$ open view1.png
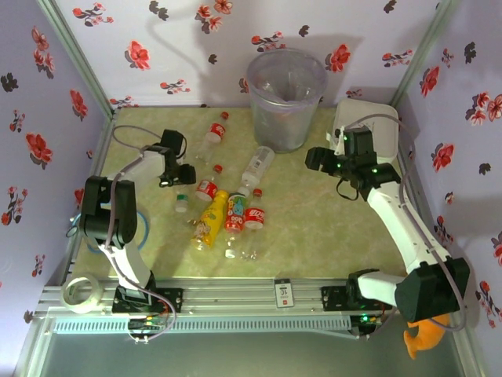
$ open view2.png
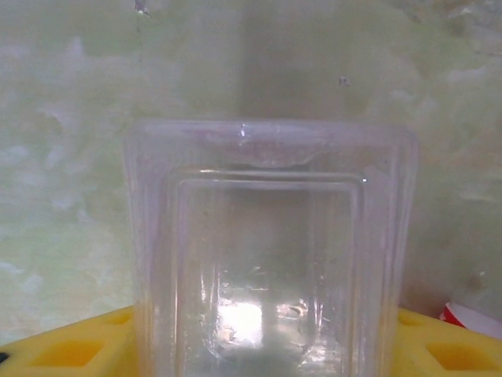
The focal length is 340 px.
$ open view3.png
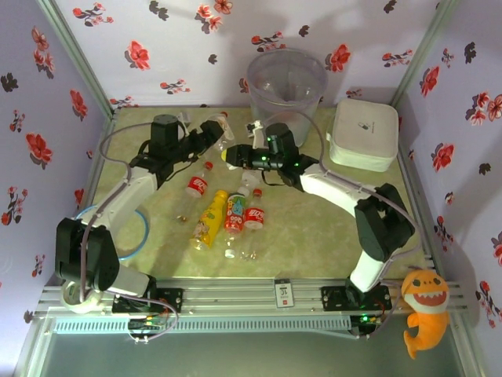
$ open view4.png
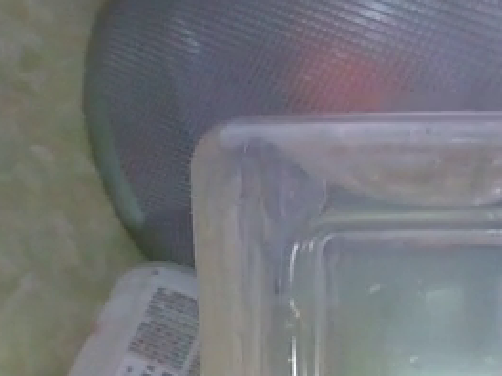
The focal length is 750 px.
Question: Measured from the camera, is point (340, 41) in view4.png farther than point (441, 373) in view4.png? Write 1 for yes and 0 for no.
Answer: 1

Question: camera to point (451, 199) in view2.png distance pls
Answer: 127 millimeters.

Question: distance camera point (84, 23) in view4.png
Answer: Depth: 408 millimeters.

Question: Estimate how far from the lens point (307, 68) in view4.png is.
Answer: It's 293 millimeters away.

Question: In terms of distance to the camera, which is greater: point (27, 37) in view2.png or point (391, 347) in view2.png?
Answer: Point (27, 37) in view2.png sits farther back.

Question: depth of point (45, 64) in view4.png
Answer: It's 381 millimeters away.

